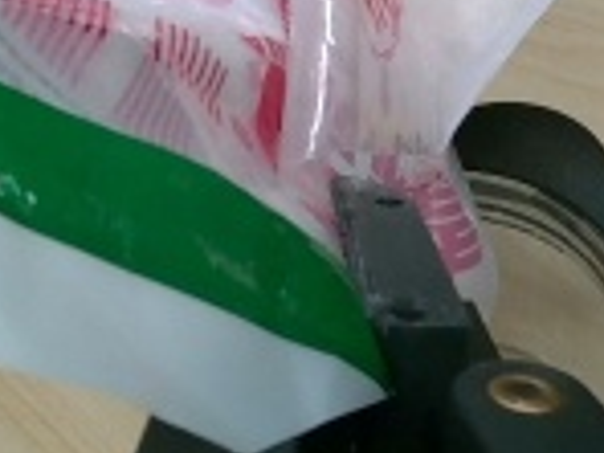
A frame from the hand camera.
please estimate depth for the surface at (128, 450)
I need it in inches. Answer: 8.6 in
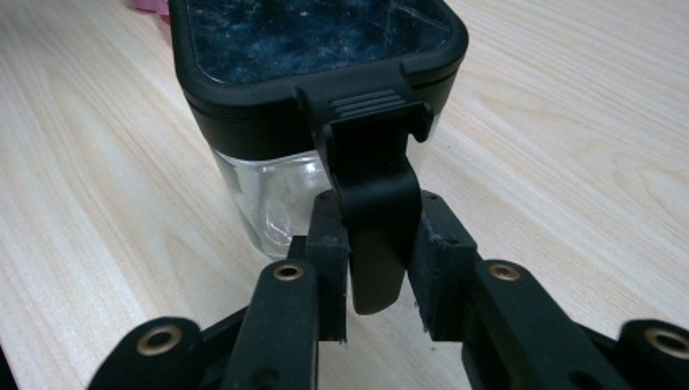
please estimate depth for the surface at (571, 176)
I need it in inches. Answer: 7.0 in
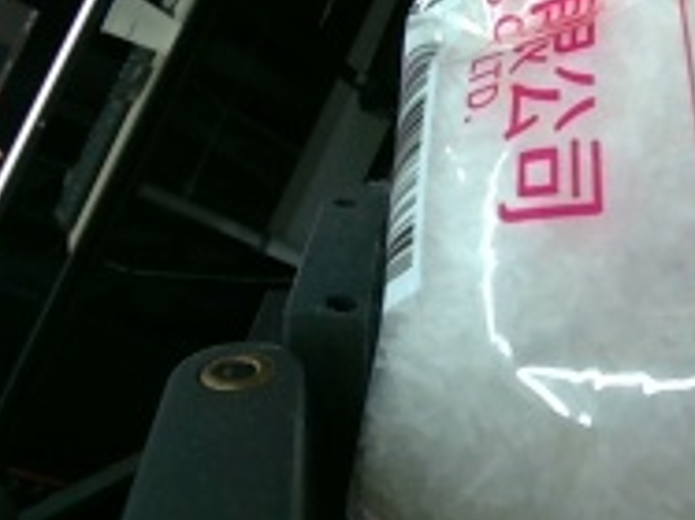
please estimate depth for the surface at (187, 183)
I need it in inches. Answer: 63.6 in
